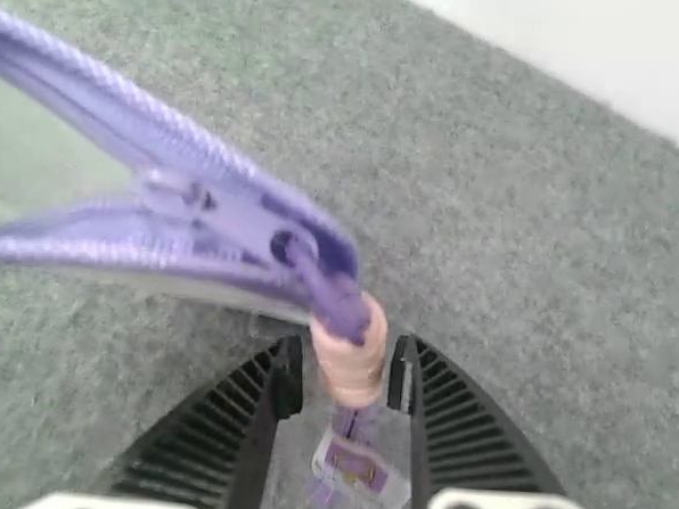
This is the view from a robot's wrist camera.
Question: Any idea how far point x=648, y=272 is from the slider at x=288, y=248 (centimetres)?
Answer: 28.8 cm

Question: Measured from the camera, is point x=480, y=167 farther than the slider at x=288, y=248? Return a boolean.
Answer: true

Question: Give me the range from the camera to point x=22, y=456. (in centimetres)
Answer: 23.3 cm

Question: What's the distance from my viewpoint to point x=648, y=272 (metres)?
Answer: 0.320 m

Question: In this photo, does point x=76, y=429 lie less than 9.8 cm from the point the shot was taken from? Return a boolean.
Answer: false

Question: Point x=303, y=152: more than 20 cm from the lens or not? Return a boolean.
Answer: true

